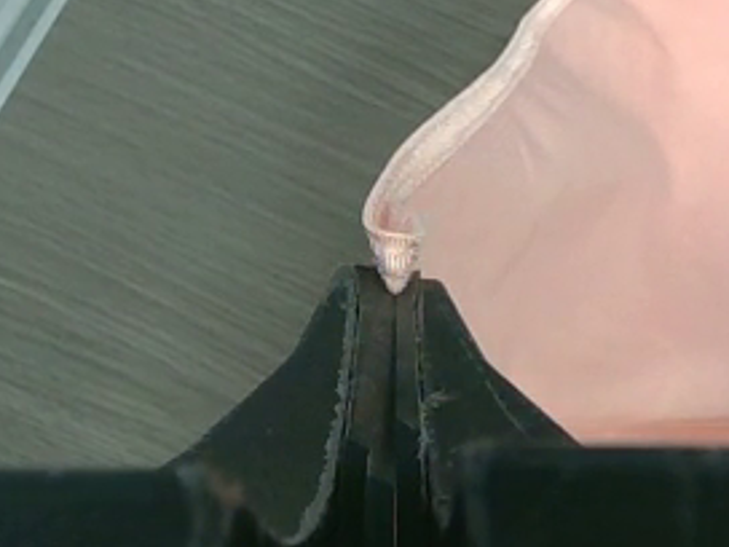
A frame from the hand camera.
The point at (97,65) is less than 90 cm from camera, true? (yes/no)
Yes.
Range to the point at (127,17)? In cm, please. Tell me briefly.
About 41.5 cm from the camera.
Depth to the point at (199,33), please. In cm, please. Tell me briefly.
Maybe 41.1 cm.
Report the depth value at the point at (65,264). In cm, please. Tell me briefly.
Maybe 39.5 cm.
